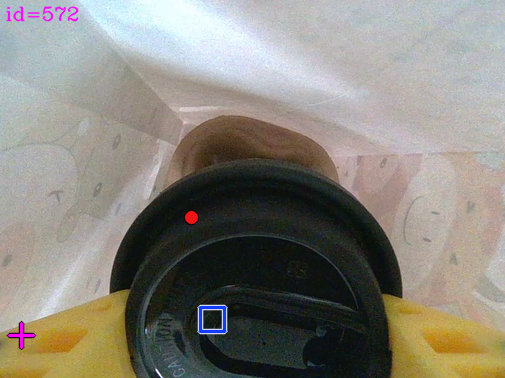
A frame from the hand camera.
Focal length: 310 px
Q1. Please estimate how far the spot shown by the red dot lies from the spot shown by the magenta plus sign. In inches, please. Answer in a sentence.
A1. The distance from the spot shown by the red dot to the spot shown by the magenta plus sign is 2 inches.

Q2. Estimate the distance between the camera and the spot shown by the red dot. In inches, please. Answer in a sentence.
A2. From where the picture was taken, the spot shown by the red dot is about 3 inches away.

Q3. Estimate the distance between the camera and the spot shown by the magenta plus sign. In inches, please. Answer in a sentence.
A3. Looking through the camera, the spot shown by the magenta plus sign is about 3 inches away.

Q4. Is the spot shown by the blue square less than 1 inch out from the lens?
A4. no

